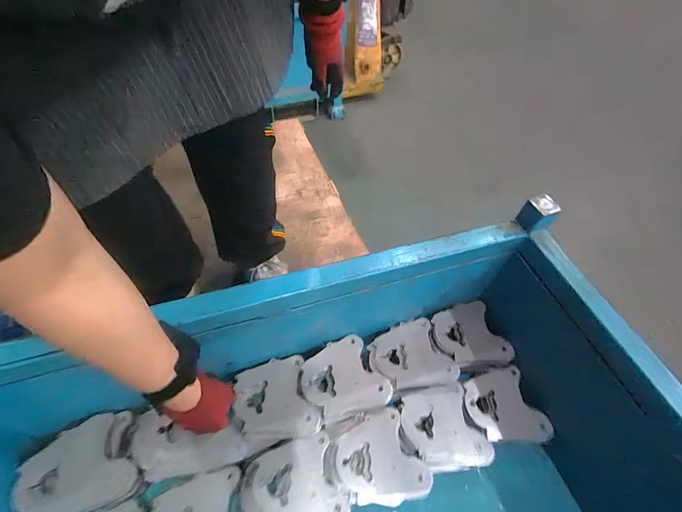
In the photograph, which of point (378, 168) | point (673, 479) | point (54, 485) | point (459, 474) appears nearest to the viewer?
point (673, 479)

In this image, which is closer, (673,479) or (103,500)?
(673,479)

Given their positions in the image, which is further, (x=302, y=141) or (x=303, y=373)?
(x=302, y=141)

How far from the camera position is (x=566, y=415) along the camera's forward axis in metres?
0.59

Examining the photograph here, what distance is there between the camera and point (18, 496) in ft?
1.66

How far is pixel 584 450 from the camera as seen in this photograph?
0.57 meters

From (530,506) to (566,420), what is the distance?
0.558ft

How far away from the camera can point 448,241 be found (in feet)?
1.85

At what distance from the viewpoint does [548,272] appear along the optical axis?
559mm

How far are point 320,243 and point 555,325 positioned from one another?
58.9 centimetres

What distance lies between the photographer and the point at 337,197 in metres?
1.07

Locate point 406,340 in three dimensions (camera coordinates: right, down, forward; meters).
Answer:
(0.131, 0.169, 0.679)

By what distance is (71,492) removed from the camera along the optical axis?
0.51 m

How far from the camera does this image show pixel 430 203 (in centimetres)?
136.3

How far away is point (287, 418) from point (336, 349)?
0.473ft

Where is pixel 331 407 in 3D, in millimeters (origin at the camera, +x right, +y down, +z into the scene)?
(-16, 265, 592)

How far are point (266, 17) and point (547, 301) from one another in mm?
603

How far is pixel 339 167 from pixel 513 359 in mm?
1116

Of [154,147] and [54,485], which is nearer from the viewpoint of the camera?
[154,147]

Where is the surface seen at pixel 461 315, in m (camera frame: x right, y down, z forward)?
(0.251, 0.125, 0.704)

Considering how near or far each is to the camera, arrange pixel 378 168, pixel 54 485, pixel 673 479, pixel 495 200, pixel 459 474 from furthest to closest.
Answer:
pixel 378 168 → pixel 495 200 → pixel 459 474 → pixel 54 485 → pixel 673 479

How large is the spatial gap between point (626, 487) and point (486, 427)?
201 mm

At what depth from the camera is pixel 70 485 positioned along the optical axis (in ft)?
1.69
